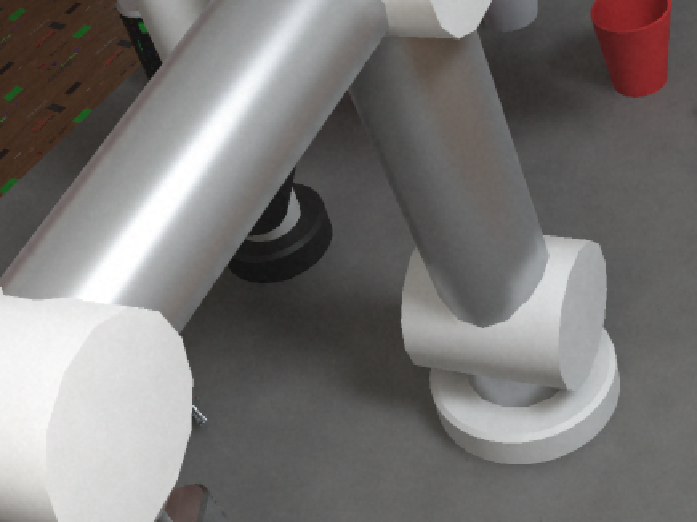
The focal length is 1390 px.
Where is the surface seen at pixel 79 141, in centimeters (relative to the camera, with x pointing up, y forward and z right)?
(12.7, 147.3, -28.6)

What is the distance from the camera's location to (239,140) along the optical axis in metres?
0.650

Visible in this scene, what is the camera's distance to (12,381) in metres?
0.565

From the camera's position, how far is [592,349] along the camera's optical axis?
3.339 feet

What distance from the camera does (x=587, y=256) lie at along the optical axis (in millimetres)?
979

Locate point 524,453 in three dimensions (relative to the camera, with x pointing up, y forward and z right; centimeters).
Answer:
(-14.2, 102.3, 12.9)

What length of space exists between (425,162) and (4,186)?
1.931m

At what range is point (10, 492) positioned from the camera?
568 mm

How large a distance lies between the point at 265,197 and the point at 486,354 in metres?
0.349

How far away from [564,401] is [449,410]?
8.6 centimetres

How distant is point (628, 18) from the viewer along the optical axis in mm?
1298

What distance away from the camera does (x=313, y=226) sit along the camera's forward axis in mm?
1231

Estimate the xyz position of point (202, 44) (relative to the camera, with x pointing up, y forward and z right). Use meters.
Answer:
(0.104, 0.669, -0.070)

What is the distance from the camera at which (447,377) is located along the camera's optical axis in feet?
3.508

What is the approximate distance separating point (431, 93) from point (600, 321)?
31.0 centimetres

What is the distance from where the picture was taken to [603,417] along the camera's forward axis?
1032 mm
